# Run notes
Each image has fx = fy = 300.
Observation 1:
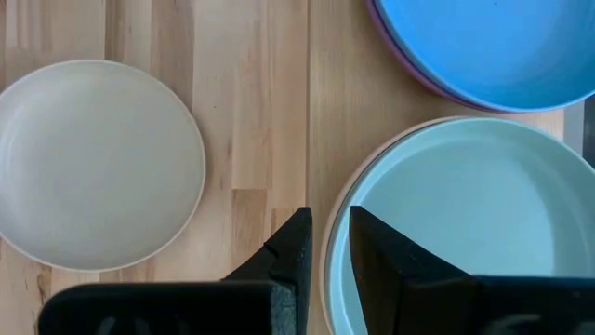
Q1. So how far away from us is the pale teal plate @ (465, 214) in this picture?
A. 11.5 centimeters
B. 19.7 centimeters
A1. B

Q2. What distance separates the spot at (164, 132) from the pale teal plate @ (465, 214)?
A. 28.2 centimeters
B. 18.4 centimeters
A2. A

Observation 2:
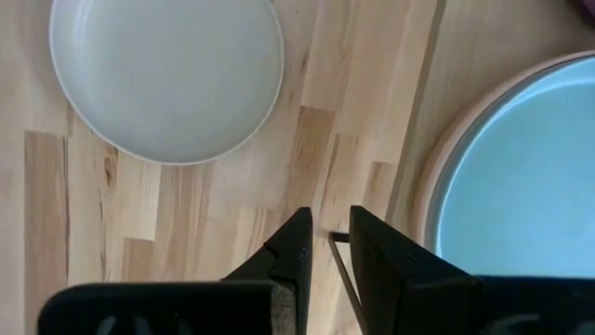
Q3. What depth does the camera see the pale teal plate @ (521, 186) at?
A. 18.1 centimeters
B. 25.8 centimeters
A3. A

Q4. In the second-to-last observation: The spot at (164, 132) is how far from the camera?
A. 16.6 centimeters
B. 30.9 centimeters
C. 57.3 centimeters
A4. B

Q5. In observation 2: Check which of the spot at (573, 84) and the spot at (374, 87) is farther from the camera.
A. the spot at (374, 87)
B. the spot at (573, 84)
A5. A

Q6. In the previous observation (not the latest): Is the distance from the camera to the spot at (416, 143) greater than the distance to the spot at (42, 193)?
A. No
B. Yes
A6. A

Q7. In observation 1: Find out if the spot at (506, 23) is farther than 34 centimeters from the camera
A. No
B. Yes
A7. A

